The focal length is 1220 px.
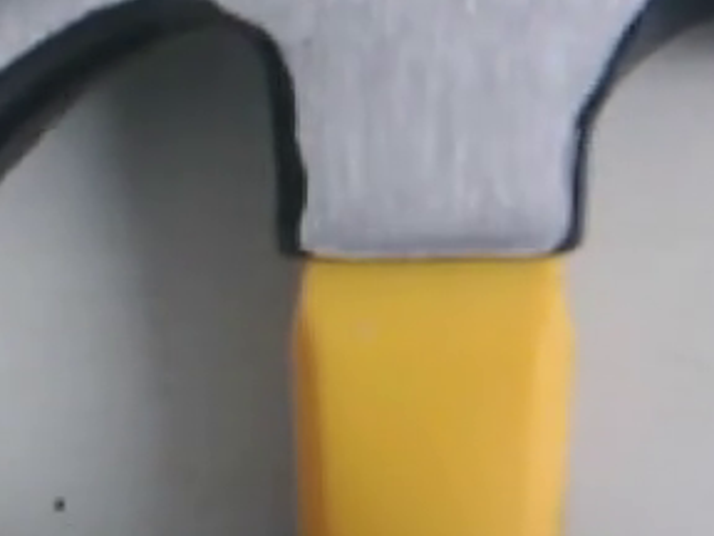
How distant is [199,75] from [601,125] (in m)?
0.041

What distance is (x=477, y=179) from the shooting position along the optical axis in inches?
3.65

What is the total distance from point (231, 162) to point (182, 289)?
0.014m

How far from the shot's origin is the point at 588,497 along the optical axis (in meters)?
0.126

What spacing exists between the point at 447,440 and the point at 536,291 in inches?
0.54

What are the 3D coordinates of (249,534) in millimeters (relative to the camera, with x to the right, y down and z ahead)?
(-11, 28, 130)

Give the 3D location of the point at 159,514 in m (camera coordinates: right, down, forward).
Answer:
(-0.021, 0.026, 0.131)

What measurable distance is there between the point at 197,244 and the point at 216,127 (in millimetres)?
12

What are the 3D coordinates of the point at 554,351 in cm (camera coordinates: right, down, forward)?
(1.5, 0.7, 9.5)

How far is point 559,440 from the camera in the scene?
97 mm

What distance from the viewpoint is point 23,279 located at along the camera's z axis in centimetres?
13.0

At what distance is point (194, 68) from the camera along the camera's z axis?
0.416 ft

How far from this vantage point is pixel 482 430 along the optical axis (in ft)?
0.312

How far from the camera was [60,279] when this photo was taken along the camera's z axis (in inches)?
5.12

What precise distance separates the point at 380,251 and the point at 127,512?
53 mm

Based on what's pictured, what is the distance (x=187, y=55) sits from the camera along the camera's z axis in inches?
4.99

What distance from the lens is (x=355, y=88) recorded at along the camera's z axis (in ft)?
0.300

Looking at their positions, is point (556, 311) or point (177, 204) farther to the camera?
point (177, 204)

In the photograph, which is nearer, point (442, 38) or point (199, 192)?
point (442, 38)

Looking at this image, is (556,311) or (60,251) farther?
(60,251)
